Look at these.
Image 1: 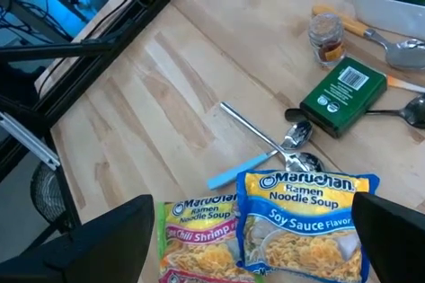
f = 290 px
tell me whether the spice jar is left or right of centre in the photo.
right
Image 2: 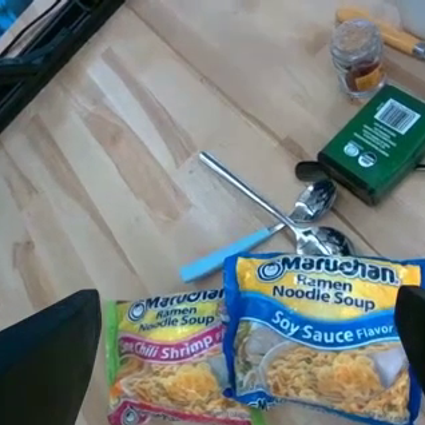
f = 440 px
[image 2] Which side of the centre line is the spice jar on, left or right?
right
